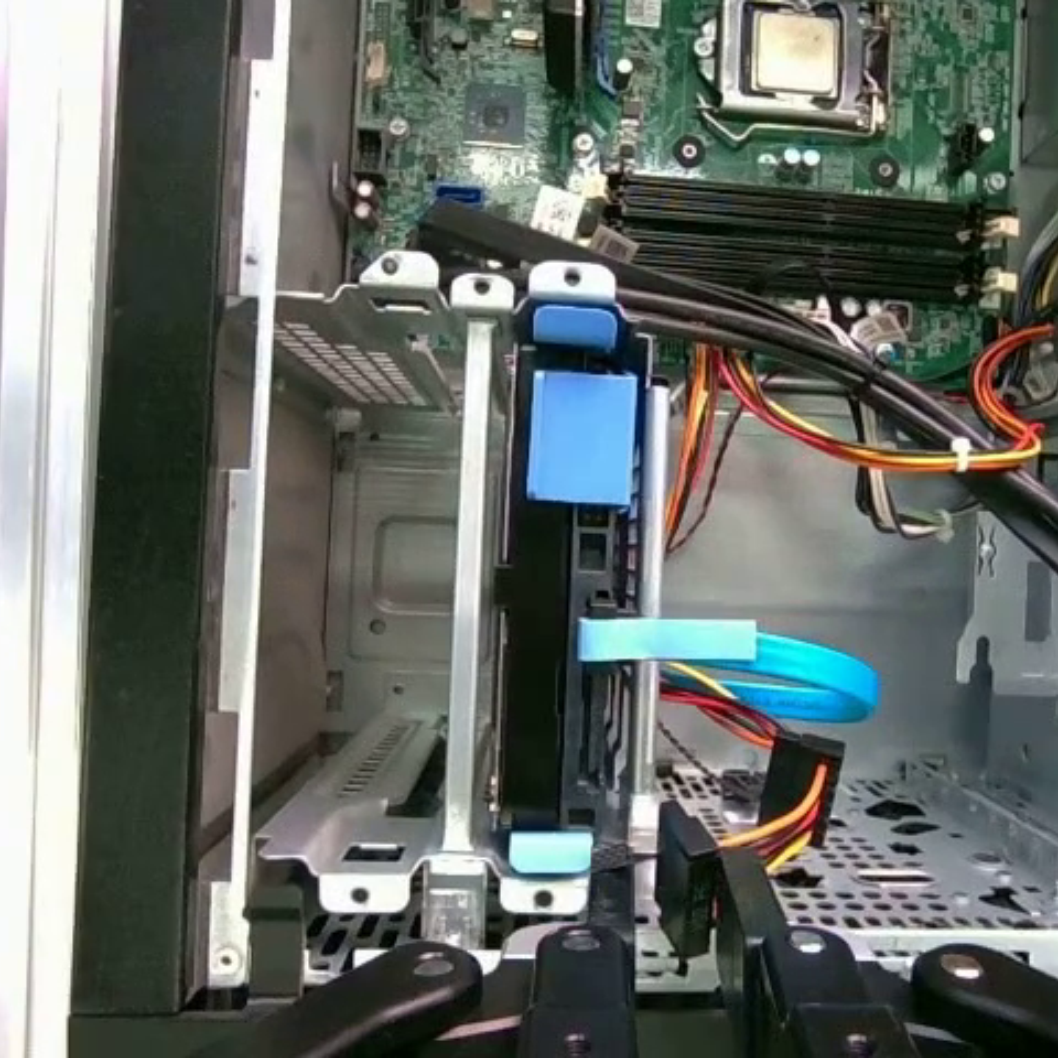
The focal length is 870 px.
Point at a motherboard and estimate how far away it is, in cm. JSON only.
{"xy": [781, 148], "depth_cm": 32.4}
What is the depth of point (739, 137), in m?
0.319
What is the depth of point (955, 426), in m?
0.254
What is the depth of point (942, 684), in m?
0.344
